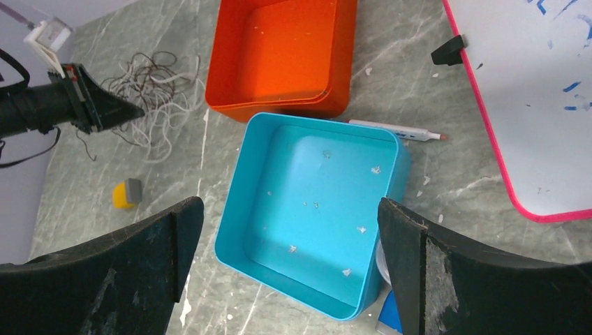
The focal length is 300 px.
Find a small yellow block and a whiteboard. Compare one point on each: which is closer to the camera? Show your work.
Small yellow block: pixel (128, 190), depth ≈ 51.3 cm
Whiteboard: pixel (527, 36), depth ≈ 22.5 cm
Compare the depths: 22.5 < 51.3
Answer: whiteboard
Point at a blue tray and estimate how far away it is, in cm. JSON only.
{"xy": [319, 167], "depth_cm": 37.1}
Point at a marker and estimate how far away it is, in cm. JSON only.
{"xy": [416, 134], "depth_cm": 31.6}
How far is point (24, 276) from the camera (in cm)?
5.4
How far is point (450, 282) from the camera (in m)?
0.076
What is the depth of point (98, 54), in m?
0.684
